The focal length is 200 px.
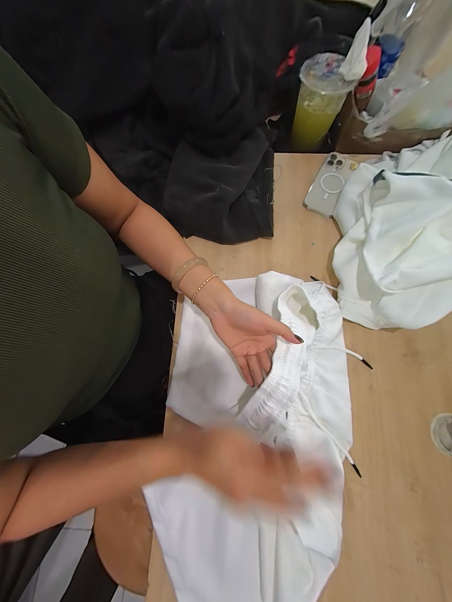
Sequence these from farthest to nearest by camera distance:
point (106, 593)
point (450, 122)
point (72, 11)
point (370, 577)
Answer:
point (106, 593), point (450, 122), point (72, 11), point (370, 577)

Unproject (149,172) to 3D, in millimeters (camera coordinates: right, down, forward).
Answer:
(-176, -294, 463)

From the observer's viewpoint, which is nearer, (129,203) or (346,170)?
(129,203)

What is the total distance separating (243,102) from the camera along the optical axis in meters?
0.390

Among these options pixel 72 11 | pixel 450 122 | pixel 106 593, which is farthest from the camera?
pixel 106 593

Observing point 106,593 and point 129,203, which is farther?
point 106,593

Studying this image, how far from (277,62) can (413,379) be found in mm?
706

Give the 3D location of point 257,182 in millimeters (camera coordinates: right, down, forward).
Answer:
(72, -272, 464)

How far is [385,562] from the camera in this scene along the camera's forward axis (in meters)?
0.305

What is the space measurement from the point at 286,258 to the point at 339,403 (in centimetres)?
28.5

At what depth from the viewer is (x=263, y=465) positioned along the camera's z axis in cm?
20.0

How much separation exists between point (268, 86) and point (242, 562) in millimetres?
900

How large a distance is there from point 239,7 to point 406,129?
1.298ft

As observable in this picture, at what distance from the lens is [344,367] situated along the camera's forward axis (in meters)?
0.368

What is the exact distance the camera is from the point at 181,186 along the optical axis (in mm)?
421

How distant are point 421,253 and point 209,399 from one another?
1.411ft

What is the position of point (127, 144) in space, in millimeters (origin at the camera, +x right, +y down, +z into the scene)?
(-225, -357, 461)

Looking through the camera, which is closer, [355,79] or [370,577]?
[370,577]

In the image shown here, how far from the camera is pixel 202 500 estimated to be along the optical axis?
34.0cm

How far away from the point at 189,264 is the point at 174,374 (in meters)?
0.207

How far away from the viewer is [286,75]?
0.481m

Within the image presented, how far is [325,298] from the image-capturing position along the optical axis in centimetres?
35.7

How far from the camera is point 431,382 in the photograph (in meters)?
0.366
